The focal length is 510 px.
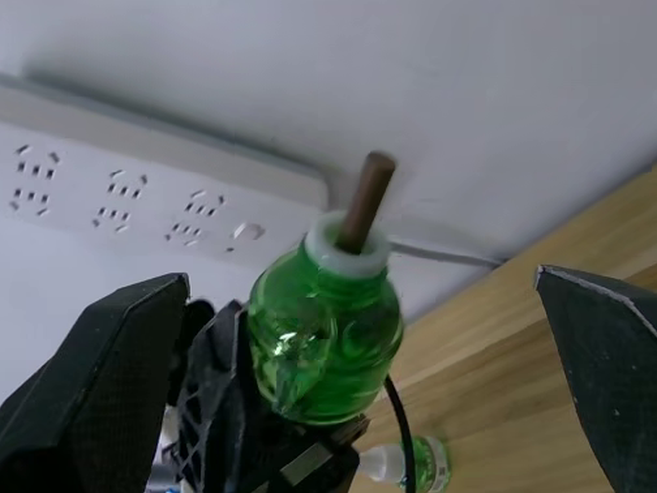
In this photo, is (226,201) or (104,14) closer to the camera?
(104,14)

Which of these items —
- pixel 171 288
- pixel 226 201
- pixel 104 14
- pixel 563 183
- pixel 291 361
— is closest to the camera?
pixel 171 288

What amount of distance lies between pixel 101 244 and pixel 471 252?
0.265 meters

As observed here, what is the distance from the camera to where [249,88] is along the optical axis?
0.253 m

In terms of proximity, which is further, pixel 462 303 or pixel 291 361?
pixel 462 303

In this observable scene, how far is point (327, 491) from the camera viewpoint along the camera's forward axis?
16.9 centimetres

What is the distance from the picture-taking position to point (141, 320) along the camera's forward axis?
7.8cm

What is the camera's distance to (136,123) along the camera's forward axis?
0.790 feet

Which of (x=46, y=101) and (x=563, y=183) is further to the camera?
(x=563, y=183)

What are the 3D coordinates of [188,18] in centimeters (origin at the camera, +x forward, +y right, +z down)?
(22.2, -6.3, -10.2)

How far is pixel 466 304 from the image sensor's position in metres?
0.431

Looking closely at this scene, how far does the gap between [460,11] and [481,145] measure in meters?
0.090

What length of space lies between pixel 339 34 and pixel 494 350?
0.267 metres

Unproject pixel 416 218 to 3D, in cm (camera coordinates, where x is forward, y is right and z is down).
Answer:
(34.9, 6.1, -1.9)

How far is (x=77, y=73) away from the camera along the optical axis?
0.237m

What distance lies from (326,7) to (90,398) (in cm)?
20.5

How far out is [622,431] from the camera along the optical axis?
7.6 centimetres

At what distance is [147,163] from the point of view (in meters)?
0.243

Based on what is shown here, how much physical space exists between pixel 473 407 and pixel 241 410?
0.971ft

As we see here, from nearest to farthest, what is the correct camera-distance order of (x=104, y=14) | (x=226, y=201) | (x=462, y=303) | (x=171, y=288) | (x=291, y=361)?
(x=171, y=288), (x=291, y=361), (x=104, y=14), (x=226, y=201), (x=462, y=303)

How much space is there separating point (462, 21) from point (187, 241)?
18.7cm

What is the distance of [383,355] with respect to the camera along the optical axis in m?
0.127

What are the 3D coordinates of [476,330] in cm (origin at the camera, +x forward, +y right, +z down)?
(41.4, 12.0, 6.8)
